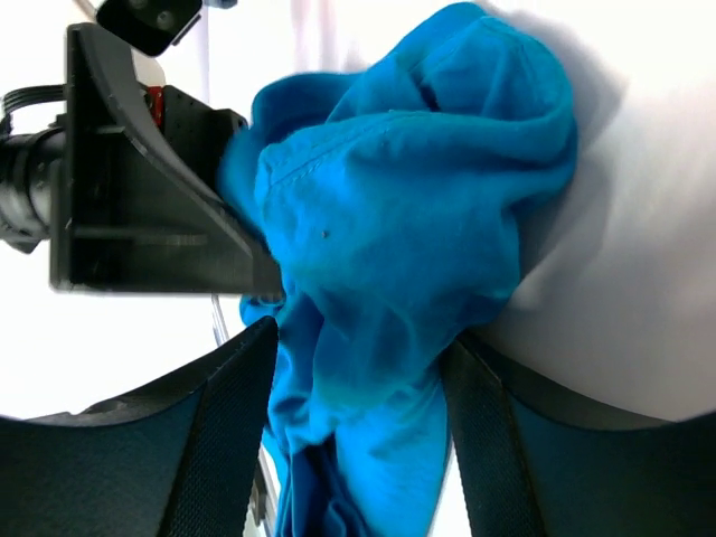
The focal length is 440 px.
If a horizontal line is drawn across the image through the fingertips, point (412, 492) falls below it.
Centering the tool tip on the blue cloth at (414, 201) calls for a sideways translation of 0.013 metres to the right.
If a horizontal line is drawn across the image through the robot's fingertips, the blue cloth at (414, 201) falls above it.
